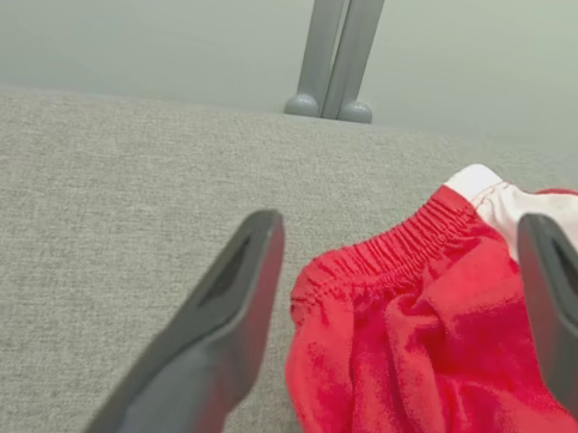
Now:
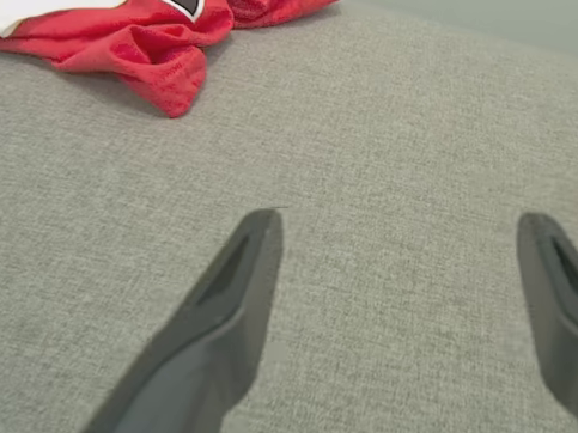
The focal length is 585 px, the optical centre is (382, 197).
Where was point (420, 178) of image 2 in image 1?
out of view
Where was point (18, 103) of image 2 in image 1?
out of view
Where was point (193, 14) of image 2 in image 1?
out of view
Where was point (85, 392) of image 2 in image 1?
out of view
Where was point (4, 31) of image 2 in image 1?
out of view
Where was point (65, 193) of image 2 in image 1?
out of view
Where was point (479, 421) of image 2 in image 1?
out of view
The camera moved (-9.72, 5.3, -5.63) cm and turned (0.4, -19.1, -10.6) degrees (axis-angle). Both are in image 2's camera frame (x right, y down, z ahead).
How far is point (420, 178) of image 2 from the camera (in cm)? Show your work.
In image 1: out of view, so can't triangulate
Estimated depth ≈ 26.3 cm
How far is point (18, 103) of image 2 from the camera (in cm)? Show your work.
In image 1: out of view, so can't triangulate
Estimated depth ≈ 26.0 cm
